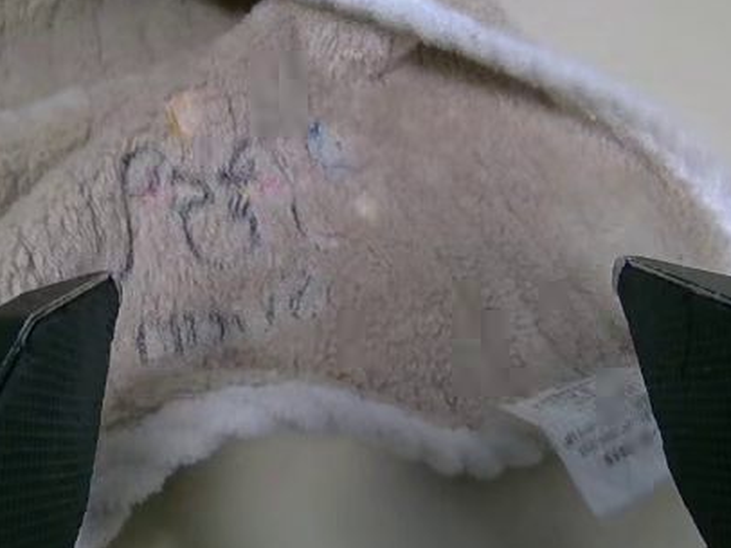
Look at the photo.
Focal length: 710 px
[request] What distance is the small white label at column 602, row 435 from the camera at? Round it.
[reply] about 5 inches
[request] What's the spatial distance between the point at column 319, row 372 and the small white label at column 602, row 435? Round it.
[reply] about 2 inches
[request] What's the distance to the point at column 206, row 253 from the camera position? Round it.
[reply] about 5 inches
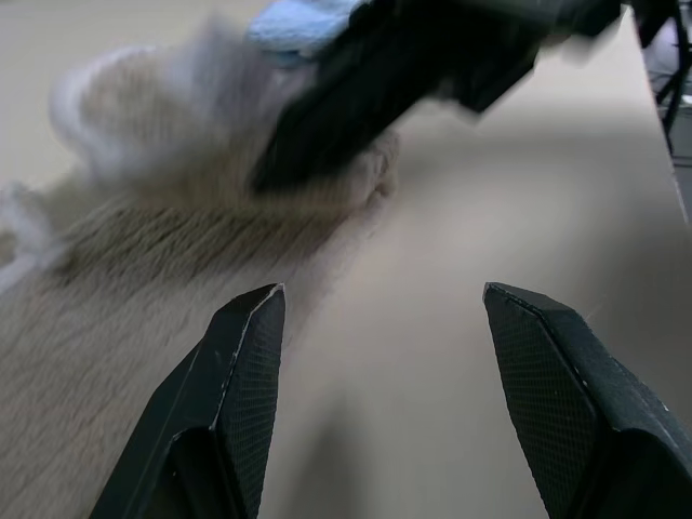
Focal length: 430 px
[request] What distance is the point at column 16, row 350 from the camera at? Round it.
[reply] about 5 inches
[request] What's the spatial distance between the point at column 64, row 371 and the point at column 400, row 400? Round it.
[reply] about 4 inches
[request] What's the distance to the point at column 501, row 83 from the camera position? Round it.
[reply] about 5 inches
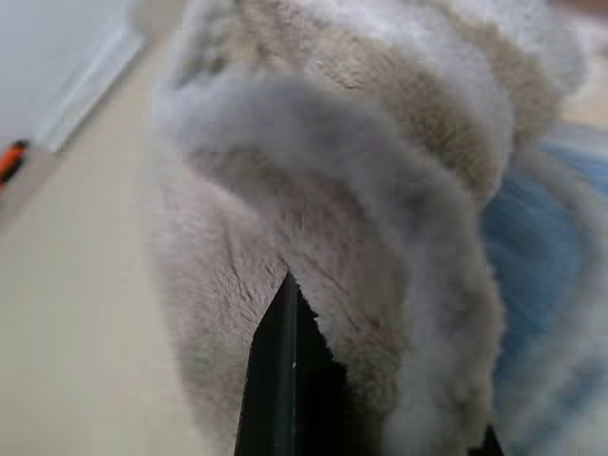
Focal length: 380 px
[request] What distance is the point at column 203, row 355 from the camera at? Round it.
[reply] about 4 inches
[request] What's the spatial distance between the point at column 203, row 355 and the point at column 289, row 300? Round it.
[reply] about 2 inches
[request] What's the distance to the point at column 241, row 299 from the camera position? Round it.
[reply] about 4 inches
